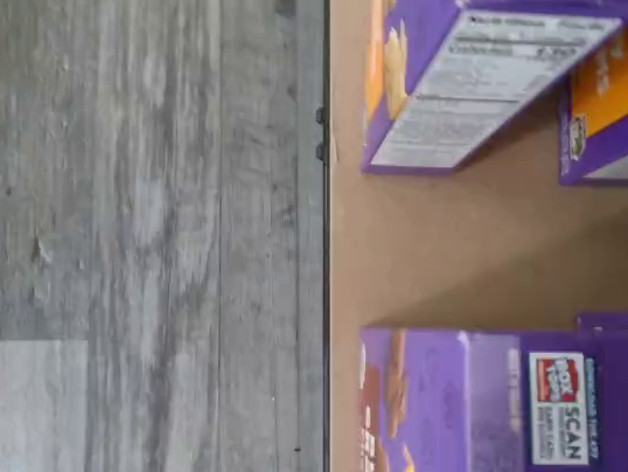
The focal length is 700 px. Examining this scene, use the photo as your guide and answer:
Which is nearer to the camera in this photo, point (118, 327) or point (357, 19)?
point (357, 19)

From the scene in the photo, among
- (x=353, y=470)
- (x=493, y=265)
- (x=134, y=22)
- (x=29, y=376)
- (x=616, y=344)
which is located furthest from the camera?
(x=134, y=22)

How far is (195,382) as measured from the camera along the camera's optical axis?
419 mm

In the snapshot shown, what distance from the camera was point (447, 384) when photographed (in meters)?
0.174

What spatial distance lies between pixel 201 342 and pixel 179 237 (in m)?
0.065

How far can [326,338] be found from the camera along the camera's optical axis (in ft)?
1.212

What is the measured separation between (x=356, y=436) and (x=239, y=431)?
104 millimetres

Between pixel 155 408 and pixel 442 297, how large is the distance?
0.597 ft

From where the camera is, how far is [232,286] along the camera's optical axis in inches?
16.81

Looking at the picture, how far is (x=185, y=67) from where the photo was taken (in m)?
0.441

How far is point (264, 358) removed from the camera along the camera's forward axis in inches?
16.65

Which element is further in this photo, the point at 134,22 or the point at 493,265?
the point at 134,22

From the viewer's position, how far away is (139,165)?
0.432 meters

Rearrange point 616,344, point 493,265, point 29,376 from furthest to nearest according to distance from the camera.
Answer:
point 29,376, point 493,265, point 616,344

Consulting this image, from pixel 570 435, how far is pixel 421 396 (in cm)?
5.1

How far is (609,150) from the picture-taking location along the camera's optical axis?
317 mm

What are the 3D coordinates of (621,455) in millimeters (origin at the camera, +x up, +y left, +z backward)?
(-49, -69, -157)

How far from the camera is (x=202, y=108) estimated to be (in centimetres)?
43.9

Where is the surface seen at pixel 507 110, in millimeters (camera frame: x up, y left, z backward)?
(45, -70, -254)

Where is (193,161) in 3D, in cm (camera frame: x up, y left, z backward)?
(4.5, 7.4, -43.5)

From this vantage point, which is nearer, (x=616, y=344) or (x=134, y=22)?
(x=616, y=344)

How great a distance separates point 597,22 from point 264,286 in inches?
11.09

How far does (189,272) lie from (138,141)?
0.086 metres
